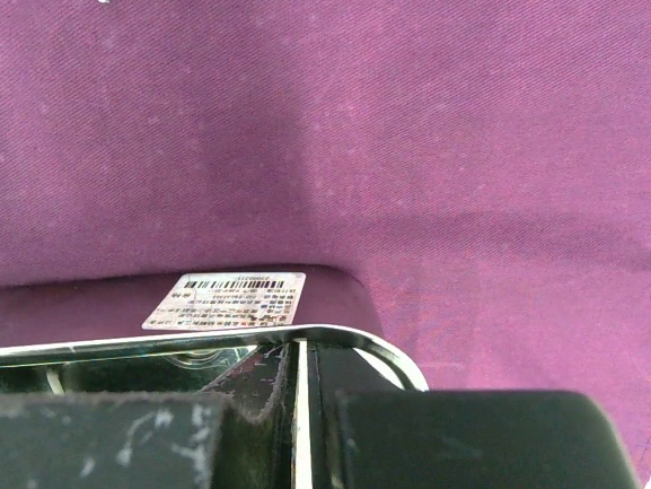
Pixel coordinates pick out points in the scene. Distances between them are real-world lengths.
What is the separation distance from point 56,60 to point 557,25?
0.129 meters

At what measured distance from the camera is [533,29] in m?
0.115

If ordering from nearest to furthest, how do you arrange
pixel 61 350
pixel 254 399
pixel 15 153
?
pixel 254 399 < pixel 61 350 < pixel 15 153

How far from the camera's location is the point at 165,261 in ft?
0.452

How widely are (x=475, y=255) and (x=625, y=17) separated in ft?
0.242

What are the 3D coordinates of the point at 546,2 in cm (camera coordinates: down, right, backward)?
(-6.1, 5.6, -11.3)

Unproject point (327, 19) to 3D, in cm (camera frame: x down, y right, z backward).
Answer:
(-5.6, 0.1, -11.1)

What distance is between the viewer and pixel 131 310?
0.114 metres

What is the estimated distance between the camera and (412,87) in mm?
119

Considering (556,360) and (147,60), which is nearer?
(147,60)

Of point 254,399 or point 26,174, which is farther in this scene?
point 26,174

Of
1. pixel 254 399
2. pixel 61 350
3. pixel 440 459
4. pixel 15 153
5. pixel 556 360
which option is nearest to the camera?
pixel 440 459

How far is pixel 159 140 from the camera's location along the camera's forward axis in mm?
121

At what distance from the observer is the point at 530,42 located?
0.116 metres

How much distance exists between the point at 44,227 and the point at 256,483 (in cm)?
11.9

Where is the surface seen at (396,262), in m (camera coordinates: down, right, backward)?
(0.006, 0.023, -0.142)

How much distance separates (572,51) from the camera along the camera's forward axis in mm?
118

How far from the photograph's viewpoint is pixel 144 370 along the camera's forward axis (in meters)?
0.147

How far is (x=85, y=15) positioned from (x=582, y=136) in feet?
0.449

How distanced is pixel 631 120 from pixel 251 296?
0.118m

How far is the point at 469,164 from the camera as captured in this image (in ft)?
0.426

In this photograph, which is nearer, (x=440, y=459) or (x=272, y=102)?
(x=440, y=459)

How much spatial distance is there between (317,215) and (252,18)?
0.055 meters
